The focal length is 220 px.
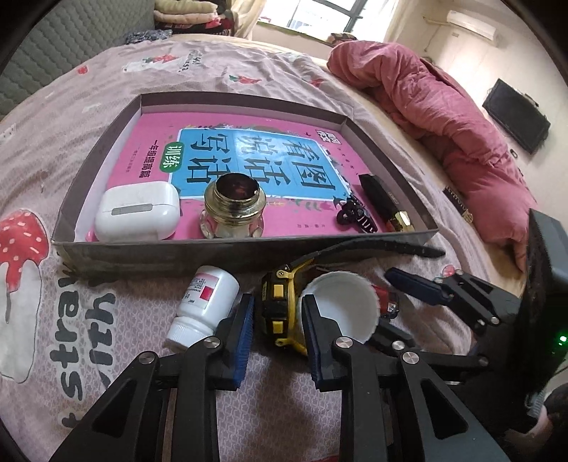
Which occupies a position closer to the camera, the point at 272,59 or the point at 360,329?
the point at 360,329

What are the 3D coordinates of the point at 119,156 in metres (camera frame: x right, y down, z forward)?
(-0.150, -0.082, 0.152)

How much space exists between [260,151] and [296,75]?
49.4 cm

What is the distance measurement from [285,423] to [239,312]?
0.07m

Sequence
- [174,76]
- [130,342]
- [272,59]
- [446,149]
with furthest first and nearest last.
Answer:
[272,59] > [446,149] > [174,76] > [130,342]

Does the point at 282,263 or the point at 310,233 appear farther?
the point at 310,233

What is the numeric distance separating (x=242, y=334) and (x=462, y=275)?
0.18 metres

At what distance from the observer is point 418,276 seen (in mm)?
154

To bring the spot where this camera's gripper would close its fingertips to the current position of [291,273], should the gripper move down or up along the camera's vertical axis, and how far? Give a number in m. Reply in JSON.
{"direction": "up", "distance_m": 0.019}

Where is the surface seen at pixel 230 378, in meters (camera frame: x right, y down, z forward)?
(-0.016, 0.045, 0.061)

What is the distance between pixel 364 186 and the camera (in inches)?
8.35

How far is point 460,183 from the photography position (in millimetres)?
441

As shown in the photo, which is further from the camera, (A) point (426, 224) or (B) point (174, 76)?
(B) point (174, 76)

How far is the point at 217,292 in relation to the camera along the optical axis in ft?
0.35

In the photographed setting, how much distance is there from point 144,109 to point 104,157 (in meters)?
0.12

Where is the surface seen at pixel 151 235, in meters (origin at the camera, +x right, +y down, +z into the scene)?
(-0.073, -0.005, 0.109)

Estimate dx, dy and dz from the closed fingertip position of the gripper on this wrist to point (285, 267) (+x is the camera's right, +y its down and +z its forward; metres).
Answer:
(0.003, -0.022, -0.011)

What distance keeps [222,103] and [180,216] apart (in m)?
0.19

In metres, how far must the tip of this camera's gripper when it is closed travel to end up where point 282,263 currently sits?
0.02

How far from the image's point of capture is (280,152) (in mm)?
215

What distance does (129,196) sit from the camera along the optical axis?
0.11 meters

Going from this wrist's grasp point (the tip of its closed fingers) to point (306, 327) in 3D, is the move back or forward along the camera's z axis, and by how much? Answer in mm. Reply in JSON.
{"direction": "back", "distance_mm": 37}

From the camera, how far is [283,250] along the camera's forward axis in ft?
0.40

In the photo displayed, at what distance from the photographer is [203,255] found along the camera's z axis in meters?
0.11

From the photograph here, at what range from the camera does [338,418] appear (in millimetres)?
98

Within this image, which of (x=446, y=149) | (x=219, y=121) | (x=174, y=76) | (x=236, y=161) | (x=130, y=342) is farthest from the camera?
(x=446, y=149)

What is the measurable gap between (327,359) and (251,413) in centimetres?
6.2
